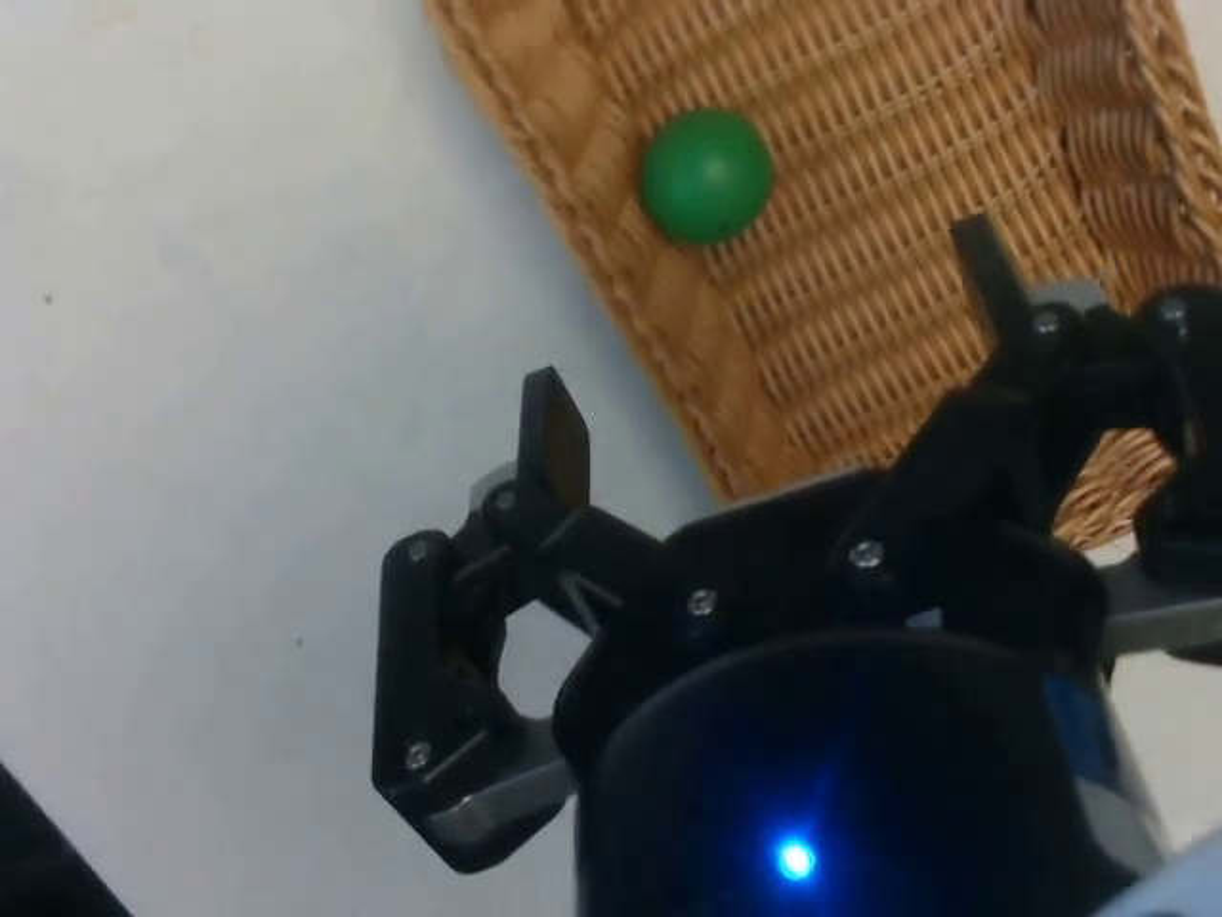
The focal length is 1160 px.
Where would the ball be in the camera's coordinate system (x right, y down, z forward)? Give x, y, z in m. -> (0.030, -0.100, 0.377)
